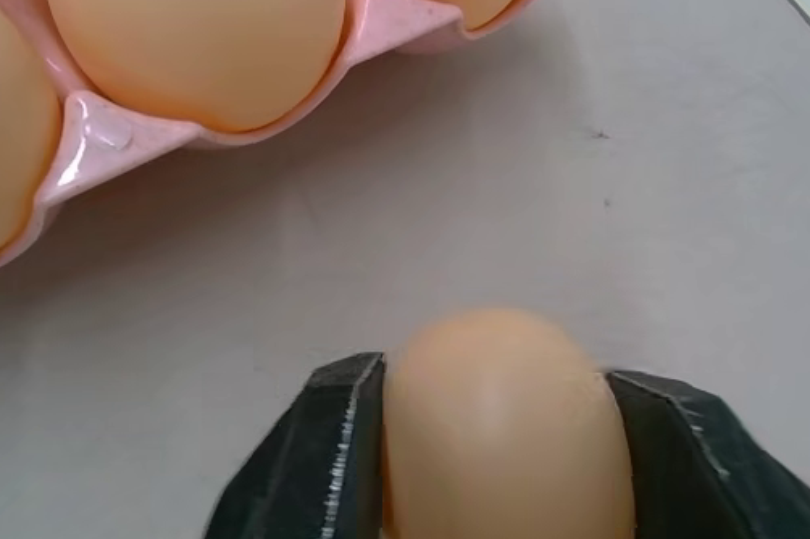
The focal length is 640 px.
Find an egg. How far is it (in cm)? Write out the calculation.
Pixel: (512, 517)
Edges: (384, 480), (631, 480)
Span in the image = 631 - 384 = 247 px
True span ≈ 3.3 cm
Depth = focal length * true span / span in the image = 640 * 3.3 / 247 = 8.6 cm
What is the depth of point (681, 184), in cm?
14.1
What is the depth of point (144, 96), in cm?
8.8
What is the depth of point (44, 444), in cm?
9.9
